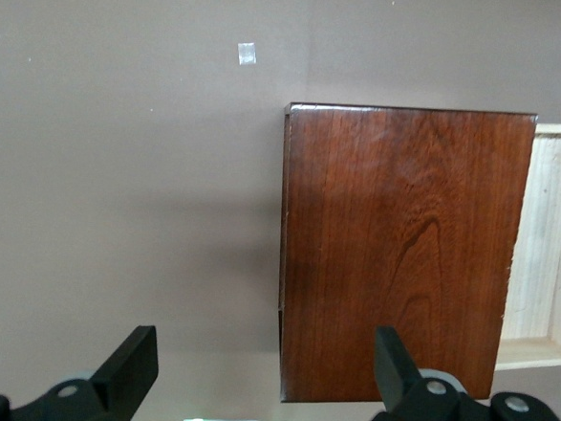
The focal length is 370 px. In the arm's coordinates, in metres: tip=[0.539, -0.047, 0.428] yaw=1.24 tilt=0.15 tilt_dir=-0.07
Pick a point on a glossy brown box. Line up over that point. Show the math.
Glossy brown box: pixel (402, 198)
Going straight down, the gripper lands at: (272, 172)
Offset right in the image ≈ 0.138 m
Offset up in the image ≈ 0.004 m
Image right, in the arm's axes = (cos(yaw), sin(yaw)) = (cos(1.24), sin(1.24)) = (0.325, 0.946)
Image up, in the arm's axes = (-sin(yaw), cos(yaw)) = (-0.946, 0.325)
Move = offset right × image right + offset up × image up = 0.138 × (0.325, 0.946) + 0.004 × (-0.946, 0.325) = (0.041, 0.132) m
Target = tip + move = (0.539, -0.047) + (0.041, 0.132) = (0.580, 0.085) m
Distance to move = √(0.041² + 0.132²) = 0.138 m
Lined up before the move (within 0.02 m)? 0.138 ≥ 0.02, so no
